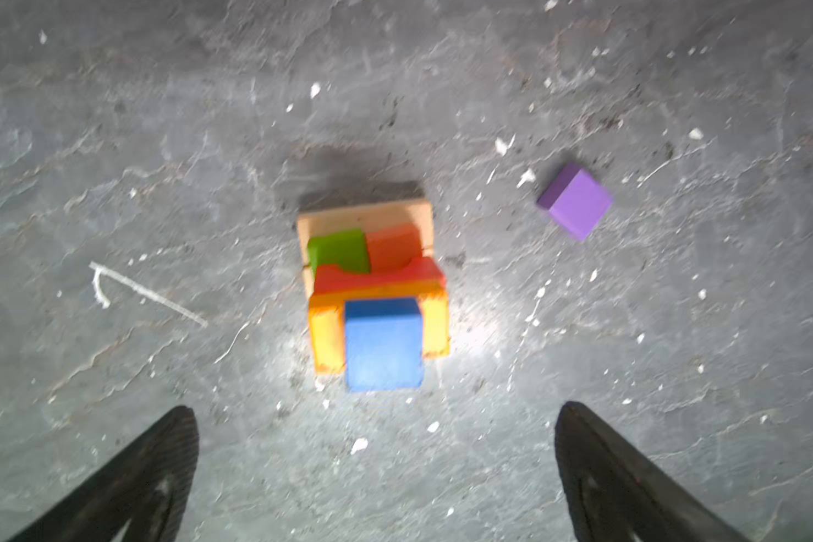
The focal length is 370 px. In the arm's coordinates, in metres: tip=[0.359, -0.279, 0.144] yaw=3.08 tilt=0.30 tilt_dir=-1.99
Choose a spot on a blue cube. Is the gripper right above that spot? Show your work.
Blue cube: pixel (383, 343)
Going straight down, the gripper lands at: (362, 339)
Gap right in the image ≈ 0.008 m
Gap up in the image ≈ -0.002 m
Image right, in the arm's axes = (cos(yaw), sin(yaw)) = (cos(3.08), sin(3.08)) = (-0.998, 0.062)
Image up, in the arm's axes = (-sin(yaw), cos(yaw)) = (-0.062, -0.998)
Move = gap right × image right + gap up × image up = 0.008 × (-0.998, 0.062) + (-0.002) × (-0.062, -0.998) = (-0.008, 0.002) m
Target = tip + move = (0.359, -0.279) + (-0.008, 0.002) = (0.351, -0.277) m
Length of the move = √((-0.008)² + 0.002²) = 0.008 m
Lined up (within 0.02 m)? 0.008 < 0.02, so yes
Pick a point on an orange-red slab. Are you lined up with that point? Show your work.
Orange-red slab: pixel (396, 247)
Going straight down, the gripper lands at: (362, 339)
Gap right in the image ≈ 0.023 m
Gap up in the image ≈ 0.016 m
Image right, in the arm's axes = (cos(yaw), sin(yaw)) = (cos(3.08), sin(3.08)) = (-0.998, 0.062)
Image up, in the arm's axes = (-sin(yaw), cos(yaw)) = (-0.062, -0.998)
Move = gap right × image right + gap up × image up = 0.023 × (-0.998, 0.062) + 0.016 × (-0.062, -0.998) = (-0.024, -0.015) m
Target = tip + move = (0.359, -0.279) + (-0.024, -0.015) = (0.335, -0.294) m
Length of the move = √((-0.024)² + (-0.015)²) = 0.028 m
Lined up (within 0.02 m)? 0.028 ≥ 0.02, so no
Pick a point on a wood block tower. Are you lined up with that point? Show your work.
Wood block tower: pixel (376, 282)
Going straight down, the gripper lands at: (362, 339)
Gap right in the image ≈ 0.008 m
Gap up in the image ≈ 0.010 m
Image right, in the arm's axes = (cos(yaw), sin(yaw)) = (cos(3.08), sin(3.08)) = (-0.998, 0.062)
Image up, in the arm's axes = (-sin(yaw), cos(yaw)) = (-0.062, -0.998)
Move = gap right × image right + gap up × image up = 0.008 × (-0.998, 0.062) + 0.010 × (-0.062, -0.998) = (-0.009, -0.009) m
Target = tip + move = (0.359, -0.279) + (-0.009, -0.009) = (0.350, -0.288) m
Length of the move = √((-0.009)² + (-0.009)²) = 0.013 m
Lined up (within 0.02 m)? 0.013 < 0.02, so yes
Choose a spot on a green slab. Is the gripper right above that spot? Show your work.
Green slab: pixel (339, 250)
Going straight down, the gripper lands at: (362, 339)
Gap right in the image ≈ -0.007 m
Gap up in the image ≈ 0.016 m
Image right, in the arm's axes = (cos(yaw), sin(yaw)) = (cos(3.08), sin(3.08)) = (-0.998, 0.062)
Image up, in the arm's axes = (-sin(yaw), cos(yaw)) = (-0.062, -0.998)
Move = gap right × image right + gap up × image up = -0.007 × (-0.998, 0.062) + 0.016 × (-0.062, -0.998) = (0.006, -0.016) m
Target = tip + move = (0.359, -0.279) + (0.006, -0.016) = (0.365, -0.295) m
Length of the move = √(0.006² + (-0.016)²) = 0.017 m
Lined up (within 0.02 m)? 0.017 < 0.02, so yes
